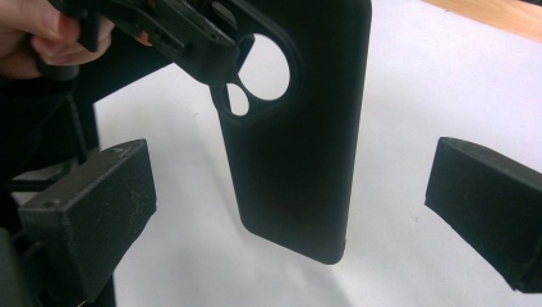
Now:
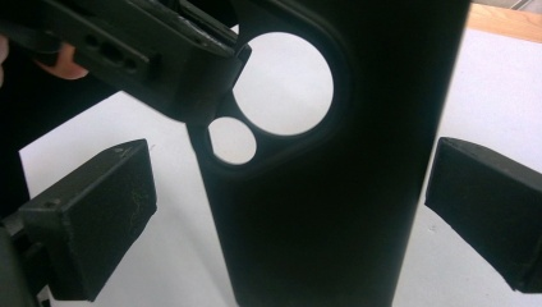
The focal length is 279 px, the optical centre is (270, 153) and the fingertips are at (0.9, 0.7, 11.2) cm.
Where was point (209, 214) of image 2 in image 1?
[225, 157]
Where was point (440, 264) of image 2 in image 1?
[412, 249]
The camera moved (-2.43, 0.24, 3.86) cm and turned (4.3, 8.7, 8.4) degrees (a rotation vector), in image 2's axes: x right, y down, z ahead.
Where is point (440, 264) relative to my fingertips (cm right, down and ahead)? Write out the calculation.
Match in image 1: (412, 249)
Lens distortion: small
Corrected for the turn = (412, 249) rotated by (-4.3, -8.7, -8.4) degrees = (378, 248)
Disparity in x = 378 - 440 = -62 px
Pixels from centre = 378 - 270 = 108 px
Depth = (focal length * move right - pixels from centre * move ahead) / disparity = (279 * (-2.43) - 108 * 3.86) / (-62) = (-677.97 - 416.88) / (-62) = -1094.85 / (-62) = 17.7 cm
Right of the camera = (x - centre x) * depth / focal length = (440 - 270) * 17.7 / 279 = 10.8 cm
Down from the camera = (y - centre y) * depth / focal length = (264 - 153) * 17.7 / 279 = 7.0 cm
Offset = (right, down, depth) - fingertips = (10.8, 7.0, 17.7) - (0.9, 0.7, 11.2) = (9.9, 6.3, 6.5) cm
If I closed now, would that point be between the fingertips? no
